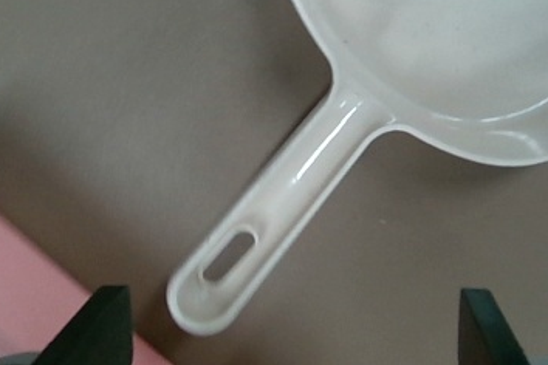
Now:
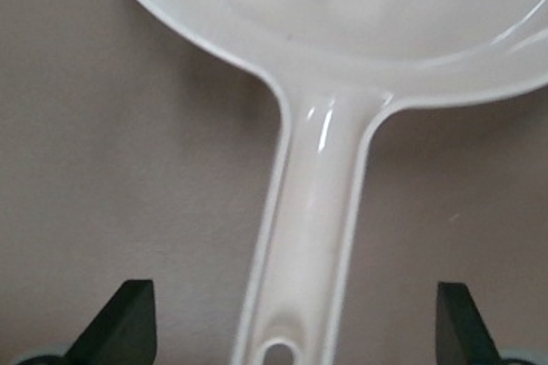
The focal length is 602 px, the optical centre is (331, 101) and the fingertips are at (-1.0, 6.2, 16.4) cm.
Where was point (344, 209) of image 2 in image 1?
[332, 174]
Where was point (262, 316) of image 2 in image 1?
[249, 209]
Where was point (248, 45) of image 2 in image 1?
[323, 32]
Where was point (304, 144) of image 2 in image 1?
[328, 120]
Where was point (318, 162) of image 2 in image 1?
[331, 137]
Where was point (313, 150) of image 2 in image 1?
[332, 127]
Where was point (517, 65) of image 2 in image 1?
[486, 144]
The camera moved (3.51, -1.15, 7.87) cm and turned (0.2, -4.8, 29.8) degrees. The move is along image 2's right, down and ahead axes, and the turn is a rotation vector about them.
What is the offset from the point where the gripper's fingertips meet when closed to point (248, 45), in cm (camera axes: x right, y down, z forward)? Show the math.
Same point in image 1: (323, 32)
Lens distortion: small
Corrected for the turn = (323, 32) rotated by (-0.2, 4.8, -29.8) degrees = (339, 34)
Shift in x = 339 − 248 = 91 px
Pixels from centre = 339 − 331 = 8 px
Depth = (focal length × move right − pixels from centre × move ahead) / shift = (602 × 3.51 − 8 × 7.87) / 91 = (2113.02 − 62.96) / 91 = 2050.06 / 91 = 22.5 cm
Right of the camera = (x − centre x) × depth / focal length = (248 − 331) × 22.5 / 602 = -3.1 cm
Down from the camera = (y − centre y) × depth / focal length = (45 − 101) × 22.5 / 602 = -2.1 cm
Offset = (right, down, depth) − fingertips = (-3.1, -2.1, 22.5) − (-1.0, 6.2, 16.4) = (-2.1, -8.3, 6.1) cm
Between the fingers? no
